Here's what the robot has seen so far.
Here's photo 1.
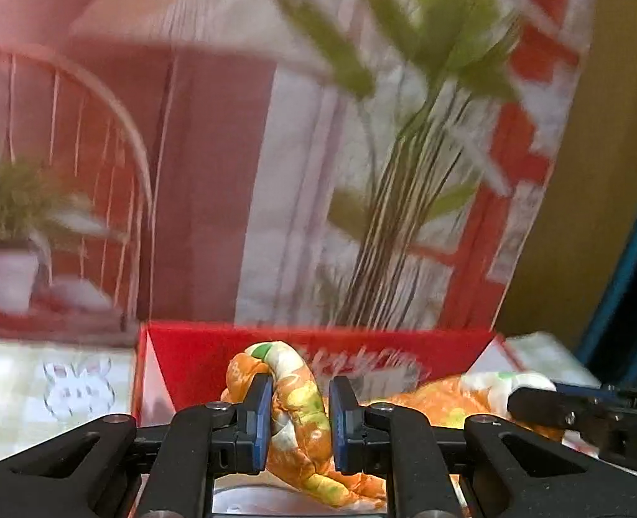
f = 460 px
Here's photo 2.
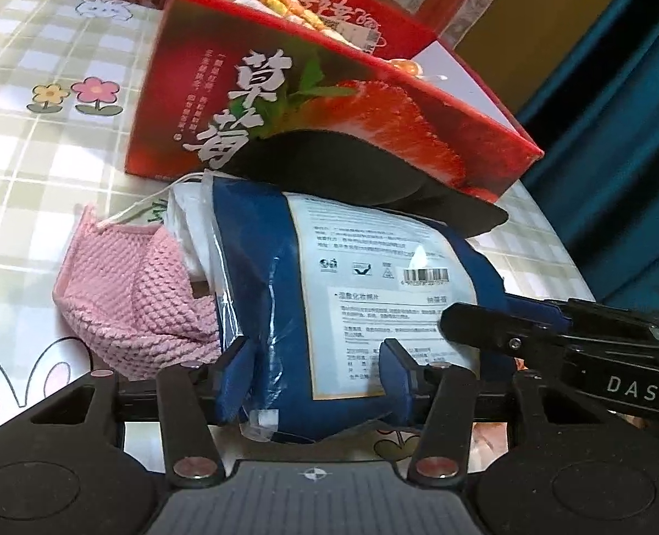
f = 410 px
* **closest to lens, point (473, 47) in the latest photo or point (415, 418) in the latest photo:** point (415, 418) in the latest photo
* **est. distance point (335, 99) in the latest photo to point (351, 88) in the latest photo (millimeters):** 11
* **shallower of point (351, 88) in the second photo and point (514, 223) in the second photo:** point (351, 88) in the second photo
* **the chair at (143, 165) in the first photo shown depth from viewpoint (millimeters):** 470
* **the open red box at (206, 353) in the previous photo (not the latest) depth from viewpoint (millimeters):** 330
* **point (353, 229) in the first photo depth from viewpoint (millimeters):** 552
